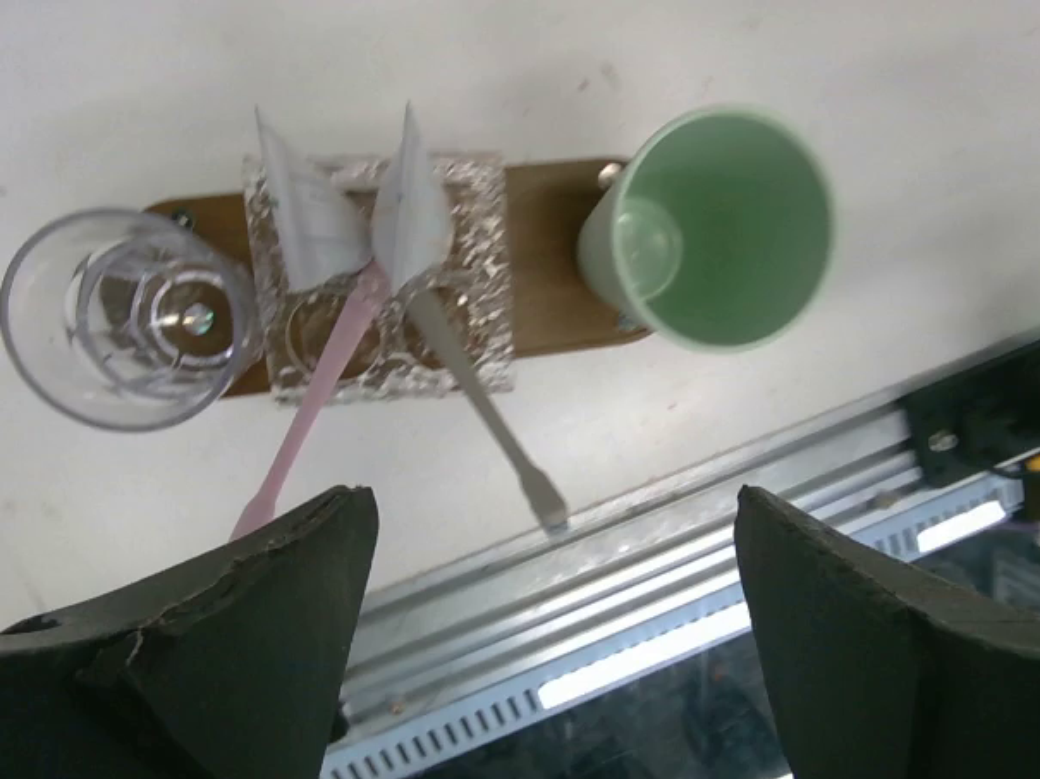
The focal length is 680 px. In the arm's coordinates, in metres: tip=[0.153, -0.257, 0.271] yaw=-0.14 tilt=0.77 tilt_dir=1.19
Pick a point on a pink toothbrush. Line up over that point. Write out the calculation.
Pink toothbrush: at (368, 296)
Going straight down, the gripper lands at: (460, 391)
Offset right in the image ~ -0.044 m
Offset up in the image ~ 0.049 m
Image right, in the arm's axes = (cos(yaw), sin(yaw)) = (cos(-0.14), sin(-0.14)) = (0.990, -0.140)
Image up, in the arm's axes = (-sin(yaw), cos(yaw)) = (0.140, 0.990)
Move = offset right * image right + offset up * image up = -0.044 * (0.990, -0.140) + 0.049 * (0.140, 0.990) = (-0.037, 0.055) m
Target = tip + move = (0.153, -0.257) + (-0.037, 0.055) = (0.116, -0.202) m
Distance to move = sqrt((-0.037)**2 + 0.055**2) = 0.066 m
Already lined up (within 0.02 m)? 0.066 >= 0.02, so no
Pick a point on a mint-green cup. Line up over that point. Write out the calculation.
Mint-green cup: at (705, 241)
Going straight down, the gripper lands at: (460, 391)
Offset right in the image ~ 0.123 m
Offset up in the image ~ 0.082 m
Image right, in the arm's axes = (cos(yaw), sin(yaw)) = (cos(-0.14), sin(-0.14)) = (0.990, -0.140)
Image up, in the arm's axes = (-sin(yaw), cos(yaw)) = (0.140, 0.990)
Move = offset right * image right + offset up * image up = 0.123 * (0.990, -0.140) + 0.082 * (0.140, 0.990) = (0.133, 0.064) m
Target = tip + move = (0.153, -0.257) + (0.133, 0.064) = (0.286, -0.193) m
Distance to move = sqrt(0.133**2 + 0.064**2) = 0.148 m
Already lined up (within 0.02 m)? 0.148 >= 0.02, so no
